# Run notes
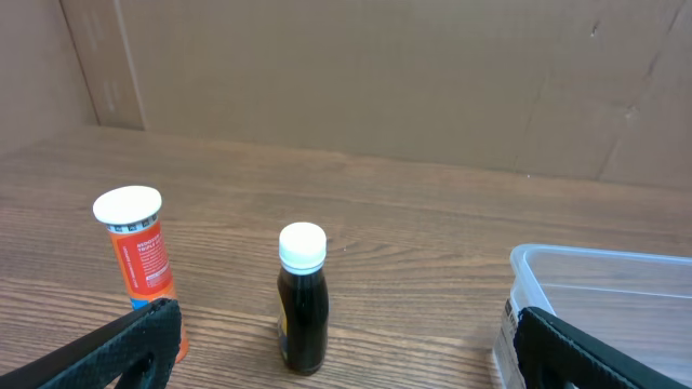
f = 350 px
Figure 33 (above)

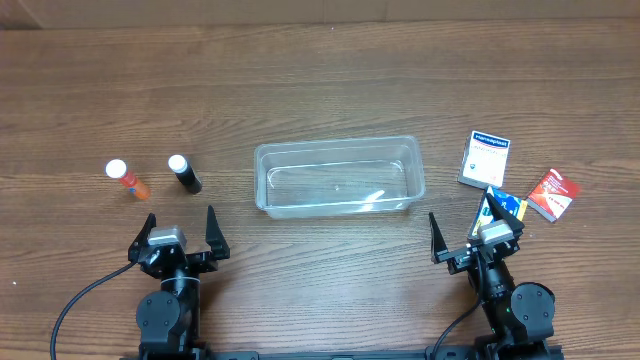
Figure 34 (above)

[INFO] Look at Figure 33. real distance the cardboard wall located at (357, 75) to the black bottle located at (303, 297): 16.4 inches
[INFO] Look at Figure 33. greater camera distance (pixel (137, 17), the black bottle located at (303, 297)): pixel (137, 17)
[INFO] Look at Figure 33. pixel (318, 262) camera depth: 8.6 inches
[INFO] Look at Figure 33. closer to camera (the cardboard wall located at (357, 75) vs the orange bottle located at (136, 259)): the orange bottle
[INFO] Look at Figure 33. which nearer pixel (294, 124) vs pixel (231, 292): pixel (231, 292)
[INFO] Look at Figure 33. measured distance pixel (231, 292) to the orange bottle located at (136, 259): 5.1 inches
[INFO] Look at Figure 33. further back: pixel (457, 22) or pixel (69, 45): pixel (69, 45)
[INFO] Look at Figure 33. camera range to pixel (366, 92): 22.1 inches
